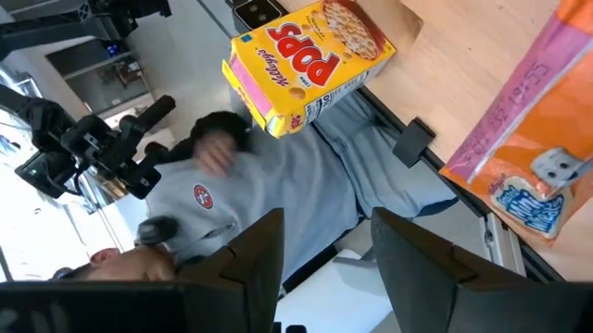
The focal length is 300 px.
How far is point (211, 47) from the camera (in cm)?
296.4
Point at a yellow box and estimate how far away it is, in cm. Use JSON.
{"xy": [311, 55], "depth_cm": 22.7}
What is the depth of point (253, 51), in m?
0.218
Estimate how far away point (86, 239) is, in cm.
344.2
